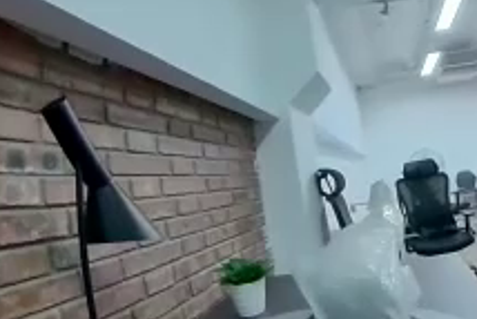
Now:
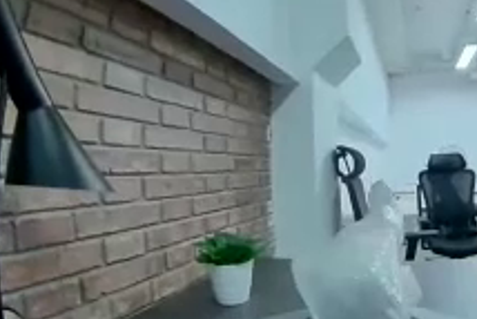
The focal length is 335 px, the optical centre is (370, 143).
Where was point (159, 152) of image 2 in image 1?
[175, 198]
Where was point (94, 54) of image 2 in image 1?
[116, 126]
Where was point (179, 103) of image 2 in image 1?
[184, 154]
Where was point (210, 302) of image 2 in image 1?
[232, 317]
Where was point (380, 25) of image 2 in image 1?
[344, 43]
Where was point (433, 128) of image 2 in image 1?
[406, 132]
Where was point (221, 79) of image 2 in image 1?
[214, 126]
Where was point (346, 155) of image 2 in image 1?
[327, 175]
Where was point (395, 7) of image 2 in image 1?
[357, 26]
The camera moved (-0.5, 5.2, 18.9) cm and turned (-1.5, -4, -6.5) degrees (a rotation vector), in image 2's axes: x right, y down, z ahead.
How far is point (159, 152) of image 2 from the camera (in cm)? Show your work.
In image 1: (175, 198)
Lens distortion: too large to triangulate
Depth by eye ≈ 73.3 cm
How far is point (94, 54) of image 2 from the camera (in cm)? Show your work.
In image 1: (116, 126)
Lens distortion: too large to triangulate
Depth by eye ≈ 54.2 cm
